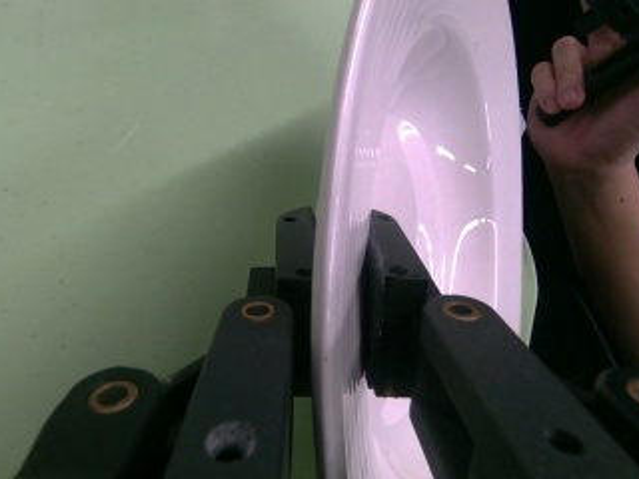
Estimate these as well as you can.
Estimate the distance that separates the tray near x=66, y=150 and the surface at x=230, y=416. Approximately 85 mm.
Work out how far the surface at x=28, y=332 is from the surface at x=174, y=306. Approximately 36 mm.
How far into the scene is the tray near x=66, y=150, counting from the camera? Approximately 103 mm.
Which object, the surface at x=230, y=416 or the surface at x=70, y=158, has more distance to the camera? The surface at x=70, y=158.
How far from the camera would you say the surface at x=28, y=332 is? Approximately 88 mm.
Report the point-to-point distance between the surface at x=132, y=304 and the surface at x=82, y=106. Approximately 54 mm.
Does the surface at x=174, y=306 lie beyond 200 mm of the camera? No.
